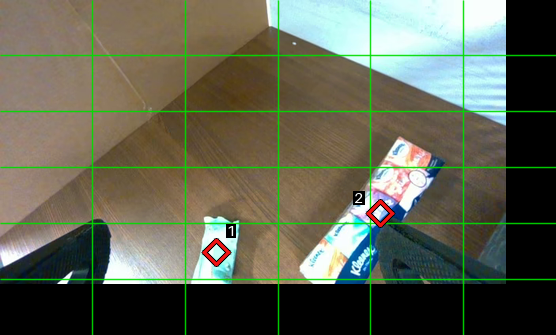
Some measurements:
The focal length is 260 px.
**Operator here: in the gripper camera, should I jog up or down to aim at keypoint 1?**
down

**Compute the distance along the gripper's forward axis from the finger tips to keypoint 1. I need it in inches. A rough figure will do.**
~8in

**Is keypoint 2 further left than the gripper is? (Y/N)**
N

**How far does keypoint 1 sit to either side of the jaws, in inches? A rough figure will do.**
left: 2in

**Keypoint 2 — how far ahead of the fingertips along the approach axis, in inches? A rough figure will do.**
~8in

